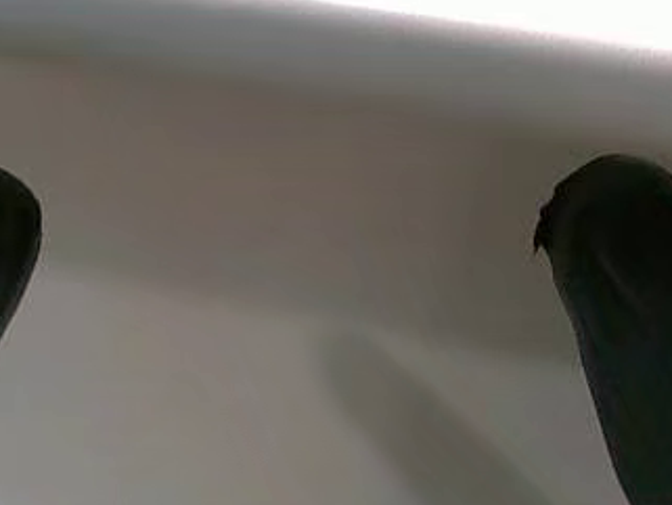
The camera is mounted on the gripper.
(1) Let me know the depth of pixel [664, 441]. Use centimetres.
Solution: 8.3 cm.
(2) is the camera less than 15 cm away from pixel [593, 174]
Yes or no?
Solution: Yes.
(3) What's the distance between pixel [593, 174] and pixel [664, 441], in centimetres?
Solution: 2.8 cm.
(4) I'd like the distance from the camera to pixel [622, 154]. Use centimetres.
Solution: 9.7 cm.
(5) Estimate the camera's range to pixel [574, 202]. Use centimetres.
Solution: 9.5 cm.
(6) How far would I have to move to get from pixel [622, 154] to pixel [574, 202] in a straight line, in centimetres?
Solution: 0.9 cm.
